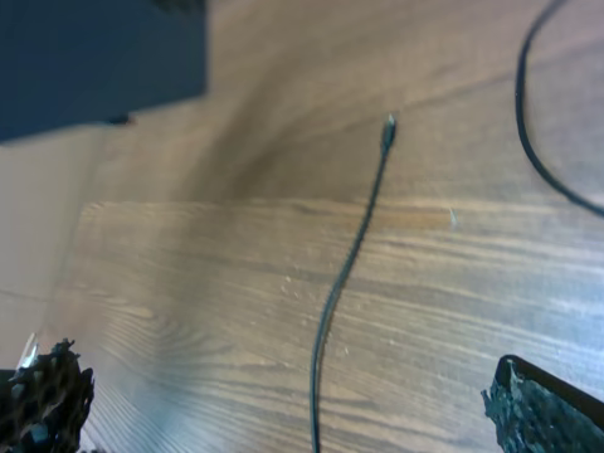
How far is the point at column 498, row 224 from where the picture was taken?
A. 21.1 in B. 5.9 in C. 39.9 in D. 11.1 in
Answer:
D
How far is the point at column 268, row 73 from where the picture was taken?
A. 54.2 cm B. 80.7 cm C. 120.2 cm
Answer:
A
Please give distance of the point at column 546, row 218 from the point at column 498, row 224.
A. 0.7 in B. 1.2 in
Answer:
B
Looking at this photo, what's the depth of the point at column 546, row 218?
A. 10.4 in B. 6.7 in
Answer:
A
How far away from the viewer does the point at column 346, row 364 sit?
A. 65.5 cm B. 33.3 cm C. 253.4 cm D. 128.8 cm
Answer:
B
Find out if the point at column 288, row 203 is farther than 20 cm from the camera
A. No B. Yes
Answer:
B
